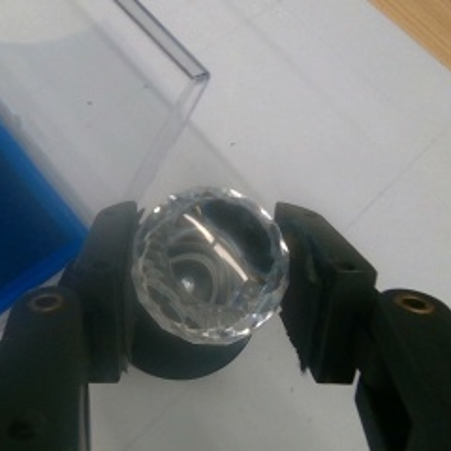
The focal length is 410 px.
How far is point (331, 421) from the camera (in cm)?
16.9
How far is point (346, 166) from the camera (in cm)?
21.2
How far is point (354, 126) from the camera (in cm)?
22.2
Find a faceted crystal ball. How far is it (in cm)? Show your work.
Pixel: (209, 265)
Edge pixels: (210, 188), (210, 342)
Size in pixels = 342 - 188 = 154 px
Actual size ≈ 3.3 cm
Depth = focal length · actual size / size in pixels = 410 · 3.3 / 154 = 8.8 cm
